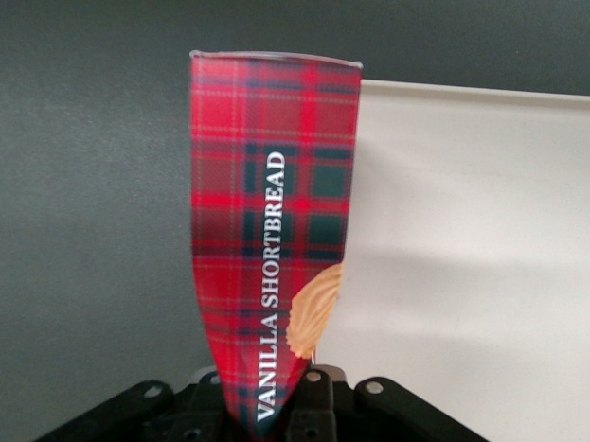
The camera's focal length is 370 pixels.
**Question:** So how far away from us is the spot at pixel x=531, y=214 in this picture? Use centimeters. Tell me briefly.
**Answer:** I'd say 22.9 cm.

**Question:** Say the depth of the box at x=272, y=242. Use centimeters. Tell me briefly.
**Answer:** Estimated at 9.0 cm.

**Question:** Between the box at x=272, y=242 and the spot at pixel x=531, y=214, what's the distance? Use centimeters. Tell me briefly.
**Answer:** Around 20.8 cm, point to point.

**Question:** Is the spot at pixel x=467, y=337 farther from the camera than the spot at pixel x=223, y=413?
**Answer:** Yes

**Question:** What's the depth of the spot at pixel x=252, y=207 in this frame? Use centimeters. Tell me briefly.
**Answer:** About 8.9 cm.

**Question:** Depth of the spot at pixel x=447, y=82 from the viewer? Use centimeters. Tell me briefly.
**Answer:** Approximately 22.5 cm.

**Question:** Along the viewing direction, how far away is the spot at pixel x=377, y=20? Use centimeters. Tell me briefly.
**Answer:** Its depth is about 22.1 cm.

